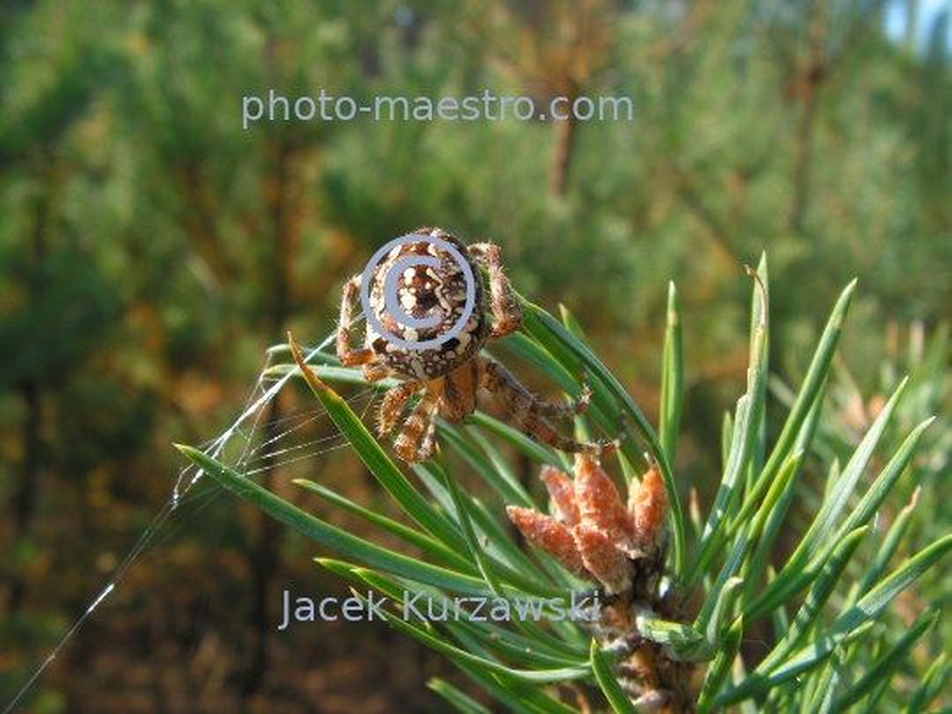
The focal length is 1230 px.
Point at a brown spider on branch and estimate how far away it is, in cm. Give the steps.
Position in the image: (450, 358)
Endpoints: (376, 270), (591, 453)
Span in the image = √((591 - 376)² + (453 - 270)²) = 282 px
Physical span ≈ 2.3 cm
Depth = focal length · physical span / span in the image = 1230 · 2.3 / 282 = 10.0 cm
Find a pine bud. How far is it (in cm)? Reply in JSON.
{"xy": [602, 503], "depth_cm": 9.8}
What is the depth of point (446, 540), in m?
0.098
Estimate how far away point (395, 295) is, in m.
0.097
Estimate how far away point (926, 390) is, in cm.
14.5
